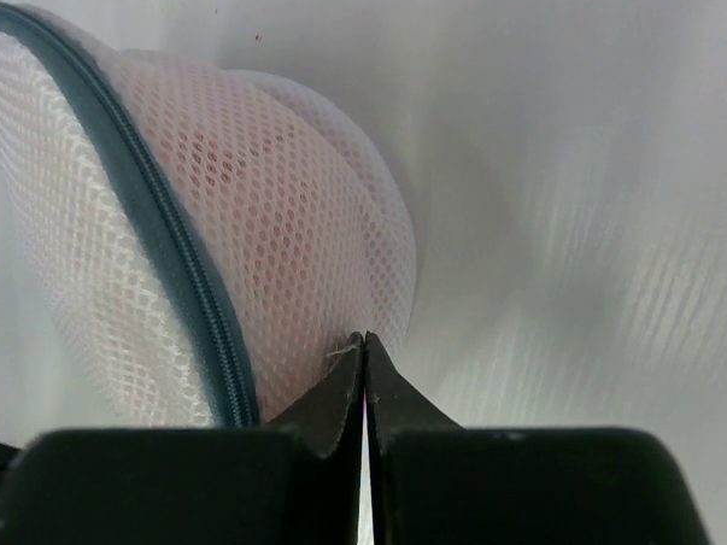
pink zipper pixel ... No pink zipper visible
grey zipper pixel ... (168, 229)
